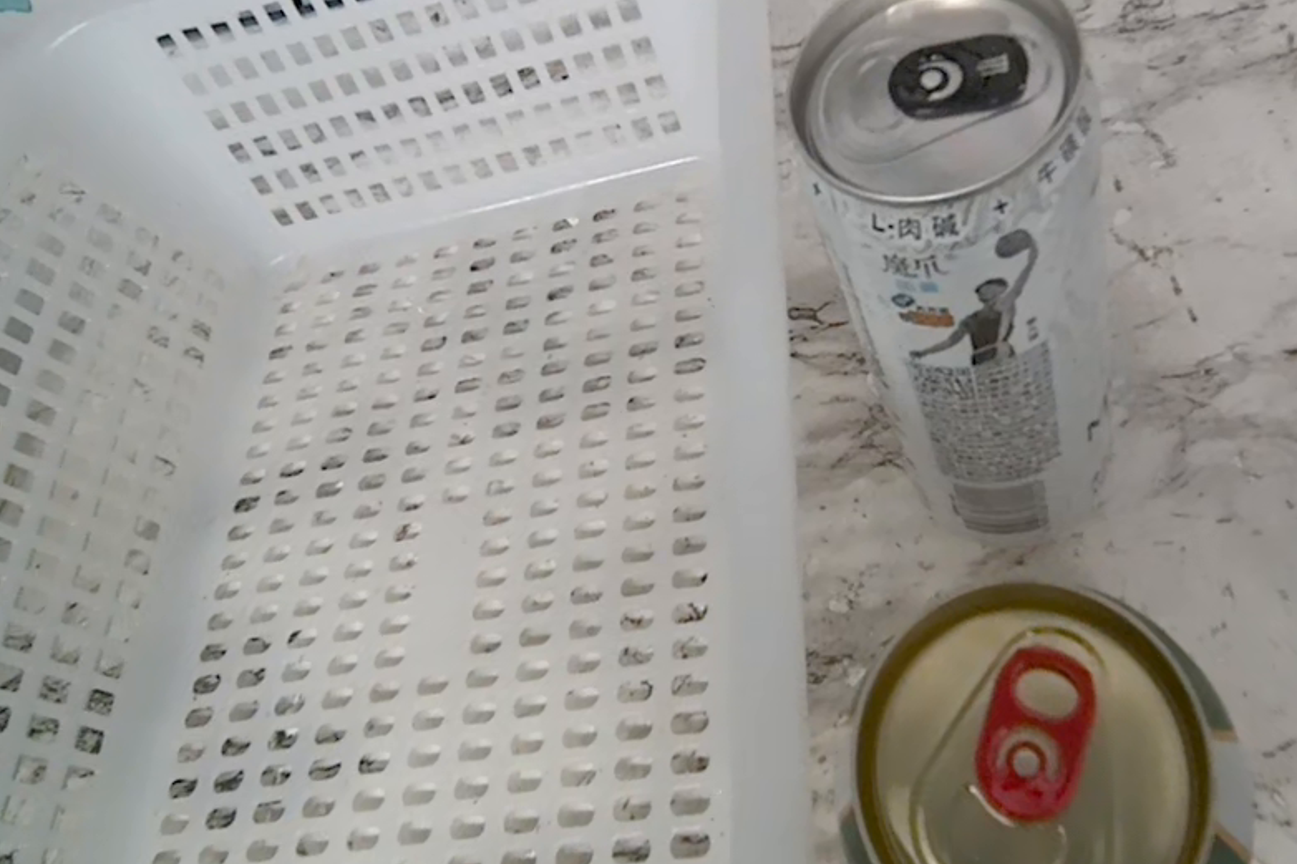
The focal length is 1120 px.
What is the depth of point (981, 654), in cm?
17.9
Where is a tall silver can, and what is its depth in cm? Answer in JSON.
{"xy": [939, 78], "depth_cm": 20.1}
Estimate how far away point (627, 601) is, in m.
0.32
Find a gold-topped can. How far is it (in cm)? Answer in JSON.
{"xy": [1050, 805], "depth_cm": 16.5}
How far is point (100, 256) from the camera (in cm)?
36.7
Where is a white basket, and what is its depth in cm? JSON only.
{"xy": [276, 569], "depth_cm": 35.9}
